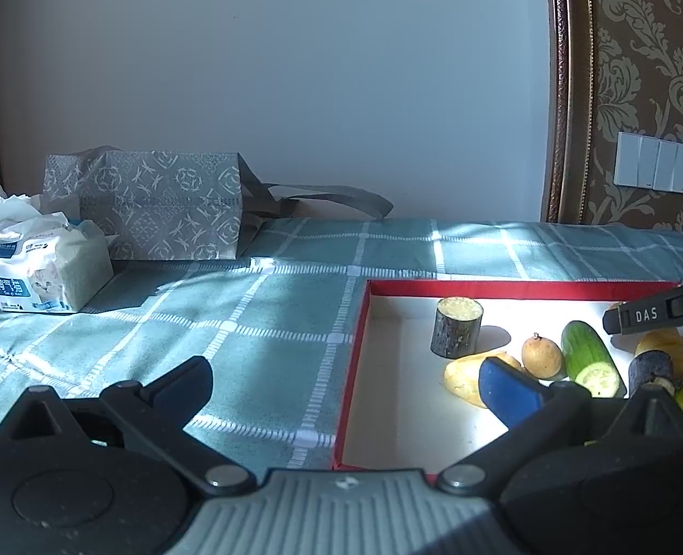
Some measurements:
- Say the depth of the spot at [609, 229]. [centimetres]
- It's 50.6cm away.
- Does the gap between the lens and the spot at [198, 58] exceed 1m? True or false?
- False
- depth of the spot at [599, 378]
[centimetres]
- About 21.5cm.
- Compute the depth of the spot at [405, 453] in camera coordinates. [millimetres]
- 209mm from the camera.
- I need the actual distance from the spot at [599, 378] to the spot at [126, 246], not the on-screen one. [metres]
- 0.476m or so.
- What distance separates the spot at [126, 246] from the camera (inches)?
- Estimated at 16.8in.
